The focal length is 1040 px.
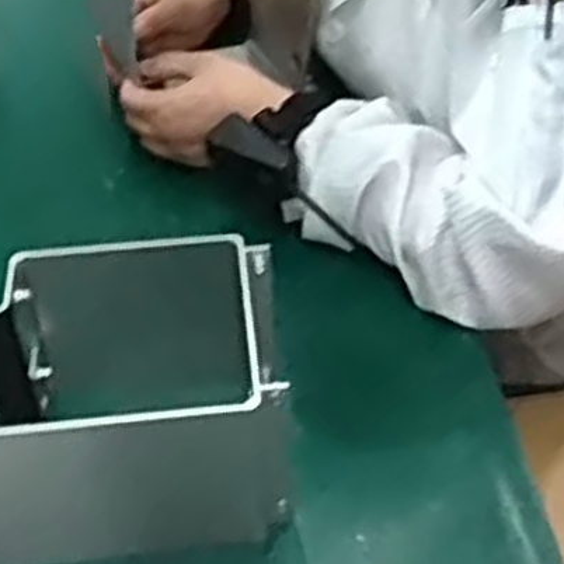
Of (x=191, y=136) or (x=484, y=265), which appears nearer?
(x=484, y=265)

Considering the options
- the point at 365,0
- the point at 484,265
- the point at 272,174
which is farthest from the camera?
the point at 365,0

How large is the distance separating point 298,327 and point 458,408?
0.132 meters

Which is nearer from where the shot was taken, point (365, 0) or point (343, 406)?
point (343, 406)

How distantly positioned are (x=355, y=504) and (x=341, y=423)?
0.415ft

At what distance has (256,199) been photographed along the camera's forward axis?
2.367ft

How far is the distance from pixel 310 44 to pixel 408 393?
0.314m

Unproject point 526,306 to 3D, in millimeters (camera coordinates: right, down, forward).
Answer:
(149, 15, 630)

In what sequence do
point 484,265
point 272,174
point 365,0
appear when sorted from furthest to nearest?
point 365,0 → point 272,174 → point 484,265

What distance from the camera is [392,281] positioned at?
26.44 inches

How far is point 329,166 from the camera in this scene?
0.678m

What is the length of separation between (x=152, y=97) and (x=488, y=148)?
0.255 m

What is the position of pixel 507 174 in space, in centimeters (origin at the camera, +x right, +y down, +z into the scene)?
(13.0, -6.2, 59.8)

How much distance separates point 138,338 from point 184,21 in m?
0.374

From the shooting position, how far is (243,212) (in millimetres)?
727

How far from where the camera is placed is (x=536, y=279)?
61.6 cm

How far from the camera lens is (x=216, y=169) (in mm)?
743

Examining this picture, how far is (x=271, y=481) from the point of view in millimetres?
533

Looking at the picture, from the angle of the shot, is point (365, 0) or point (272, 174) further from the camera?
point (365, 0)

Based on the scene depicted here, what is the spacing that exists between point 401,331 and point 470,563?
0.193 metres

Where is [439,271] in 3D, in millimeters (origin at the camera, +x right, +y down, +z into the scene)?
(96, -6, 631)

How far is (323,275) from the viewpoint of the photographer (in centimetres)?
69.3

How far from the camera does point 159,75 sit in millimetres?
772
